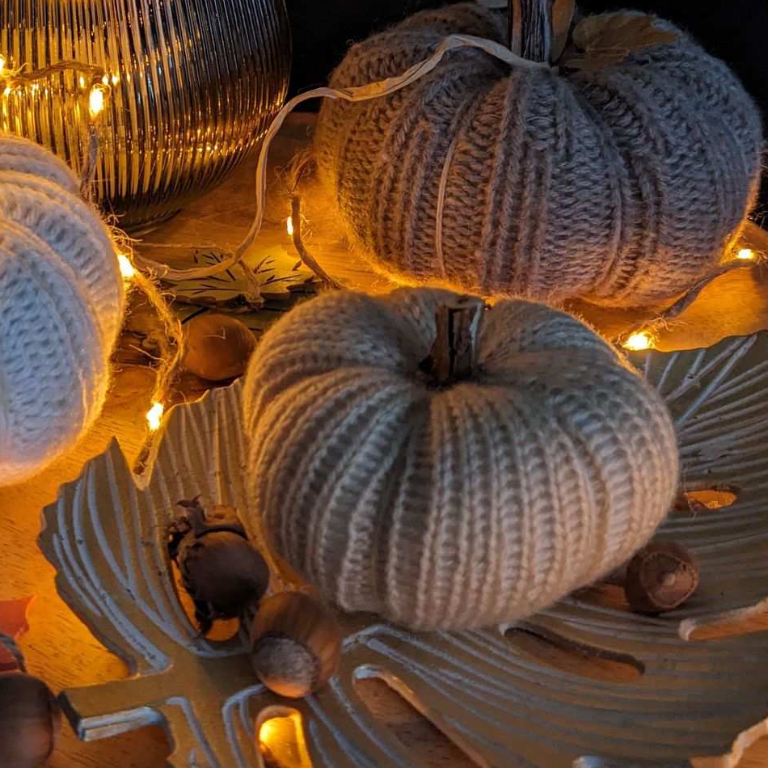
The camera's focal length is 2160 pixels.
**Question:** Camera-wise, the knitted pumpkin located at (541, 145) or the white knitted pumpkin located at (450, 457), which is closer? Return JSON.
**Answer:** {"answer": "white knitted pumpkin"}

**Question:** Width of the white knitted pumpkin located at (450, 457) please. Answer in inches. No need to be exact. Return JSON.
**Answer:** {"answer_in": 4}

